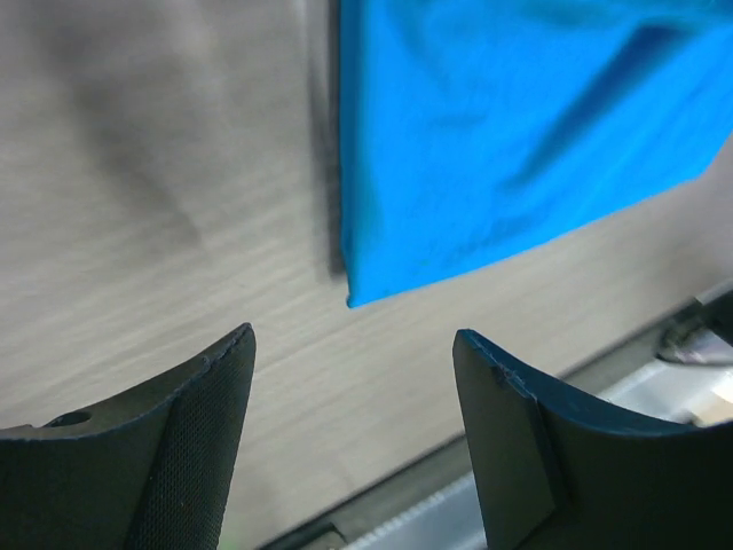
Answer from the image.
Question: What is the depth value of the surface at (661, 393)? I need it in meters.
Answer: About 0.688 m

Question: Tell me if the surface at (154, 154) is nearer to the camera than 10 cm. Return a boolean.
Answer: False

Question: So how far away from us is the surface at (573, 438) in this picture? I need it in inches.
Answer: About 2.6 in

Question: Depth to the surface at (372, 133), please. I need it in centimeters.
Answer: About 15.3 cm

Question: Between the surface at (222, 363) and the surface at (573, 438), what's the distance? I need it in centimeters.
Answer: About 8.0 cm

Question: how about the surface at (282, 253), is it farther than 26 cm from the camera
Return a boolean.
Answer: False

